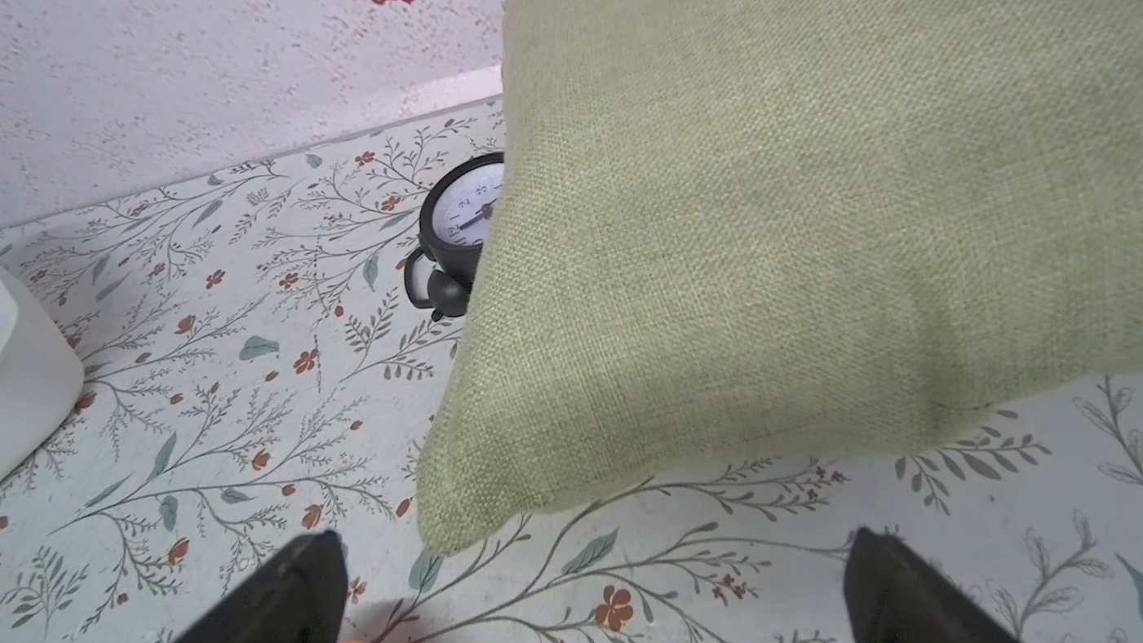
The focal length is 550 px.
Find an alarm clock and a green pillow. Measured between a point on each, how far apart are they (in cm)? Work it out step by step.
Alarm clock: at (462, 201), depth ≈ 36.7 cm
Green pillow: at (945, 89), depth ≈ 17.7 cm
Gap in the image plane ≈ 20.2 cm
Depth gap = 36.7 - 17.7 = 19.0 cm
Straight-line distance = √(gap in the image plane² + depth gap²) = √(20.2² + 19.0²) = 27.7 cm
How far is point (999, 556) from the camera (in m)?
0.210
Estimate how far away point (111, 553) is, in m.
0.301
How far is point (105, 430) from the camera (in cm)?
36.2
